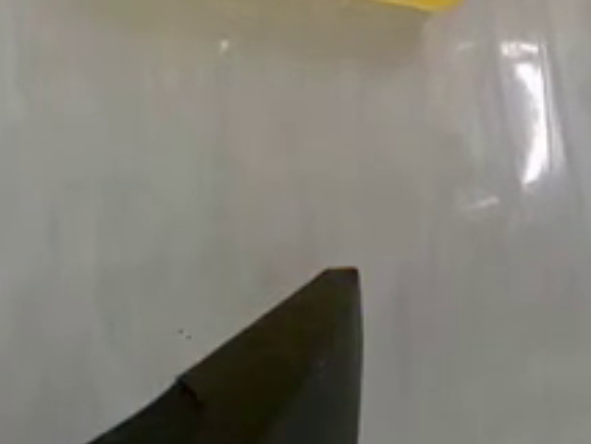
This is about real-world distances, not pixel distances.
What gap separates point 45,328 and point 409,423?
0.101 meters

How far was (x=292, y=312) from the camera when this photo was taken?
3.69 inches

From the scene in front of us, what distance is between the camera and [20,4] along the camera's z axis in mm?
254

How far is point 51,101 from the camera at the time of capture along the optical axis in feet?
0.834

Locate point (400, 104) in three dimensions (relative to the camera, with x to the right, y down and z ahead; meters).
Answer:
(0.029, -0.032, 0.244)

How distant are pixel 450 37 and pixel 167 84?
7.8cm

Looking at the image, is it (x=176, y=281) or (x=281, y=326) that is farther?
(x=176, y=281)

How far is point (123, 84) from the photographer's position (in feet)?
0.827

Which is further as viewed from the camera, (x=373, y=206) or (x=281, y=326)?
(x=373, y=206)

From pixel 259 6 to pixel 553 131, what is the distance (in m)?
0.088

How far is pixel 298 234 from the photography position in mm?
248

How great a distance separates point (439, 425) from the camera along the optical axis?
24.6 centimetres

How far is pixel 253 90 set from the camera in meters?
0.248

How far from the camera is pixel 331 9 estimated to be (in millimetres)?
246

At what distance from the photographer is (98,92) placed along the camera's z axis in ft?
0.829

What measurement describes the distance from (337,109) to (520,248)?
6.3cm

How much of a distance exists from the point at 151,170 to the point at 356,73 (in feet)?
0.202

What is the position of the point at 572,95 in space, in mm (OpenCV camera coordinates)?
(77, -35, 239)

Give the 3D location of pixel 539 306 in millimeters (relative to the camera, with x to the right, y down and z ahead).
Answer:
(67, 23, 242)

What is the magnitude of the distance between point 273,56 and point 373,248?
0.059 meters
